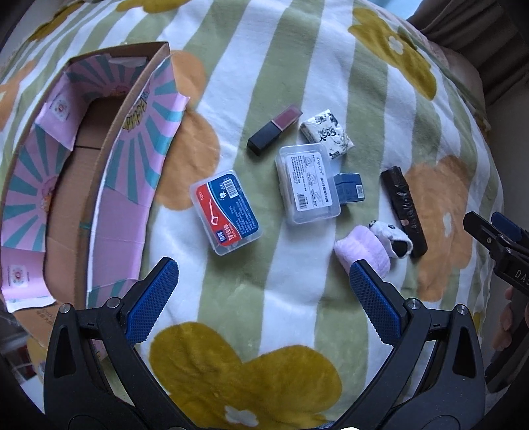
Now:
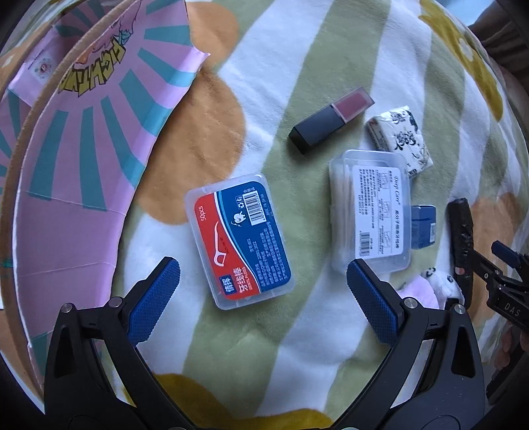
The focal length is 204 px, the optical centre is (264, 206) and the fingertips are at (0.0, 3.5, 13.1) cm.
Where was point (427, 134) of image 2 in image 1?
[351, 125]
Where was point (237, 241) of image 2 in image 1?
[223, 208]
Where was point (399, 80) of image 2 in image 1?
[325, 90]
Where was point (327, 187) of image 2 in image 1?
[275, 173]
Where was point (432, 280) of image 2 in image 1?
[373, 227]
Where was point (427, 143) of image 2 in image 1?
[350, 131]
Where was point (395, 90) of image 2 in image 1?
[322, 98]
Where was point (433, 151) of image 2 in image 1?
[357, 136]
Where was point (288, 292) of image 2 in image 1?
[260, 239]
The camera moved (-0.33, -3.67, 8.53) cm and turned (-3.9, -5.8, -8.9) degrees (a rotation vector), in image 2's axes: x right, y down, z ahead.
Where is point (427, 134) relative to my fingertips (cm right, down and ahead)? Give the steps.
Same point in image 1: (351, 125)
Lens distortion: too large to triangulate
Depth by eye ≈ 15.4 cm
Right of the camera ≈ 17.3 cm
Down from the camera ≈ -7.6 cm
Offset = (right, down, depth) - fingertips = (17.3, -7.6, 15.4) - (0.0, 3.5, 13.1) = (17.3, -11.1, 2.3) cm
Between the fingers? no
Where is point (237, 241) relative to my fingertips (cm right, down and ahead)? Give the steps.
Same point in image 1: (223, 208)
Lens distortion: small
Corrected for the turn = (223, 208) rotated by (3.9, 5.8, 8.9) degrees = (245, 190)
Parallax in y = 190 - 241 = -51 px
Pixels from centre = 190 - 206 = -16 px
Depth = (focal length × move down - pixels from centre × move ahead) / parallax = (204 × (-3.67) - (-16) × 8.53) / (-51) = (-748.68 - (-136.48)) / (-51) = -612.2 / (-51) = 12.0 cm
Right of the camera = (x - centre x) × depth / focal length = (237 - 264) × 12.0 / 204 = -1.6 cm
Down from the camera = (y - centre y) × depth / focal length = (241 - 206) × 12.0 / 204 = 2.1 cm
Offset = (right, down, depth) - fingertips = (-1.6, 2.1, 12.0) - (0.0, 3.5, 13.1) = (-1.6, -1.4, -1.1) cm
Between the fingers? maybe
